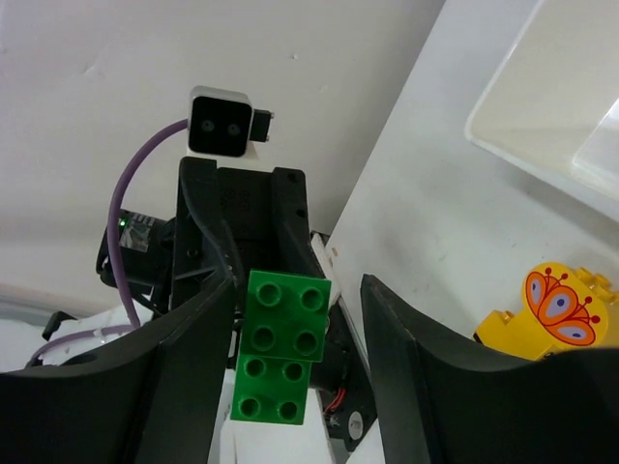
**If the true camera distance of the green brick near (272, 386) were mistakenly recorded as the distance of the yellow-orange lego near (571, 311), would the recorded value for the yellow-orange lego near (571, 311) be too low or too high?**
too low

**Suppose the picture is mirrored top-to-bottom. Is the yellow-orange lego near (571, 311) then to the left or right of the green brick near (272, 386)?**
right

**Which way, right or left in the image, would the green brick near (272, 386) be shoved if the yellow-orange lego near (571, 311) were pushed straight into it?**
left

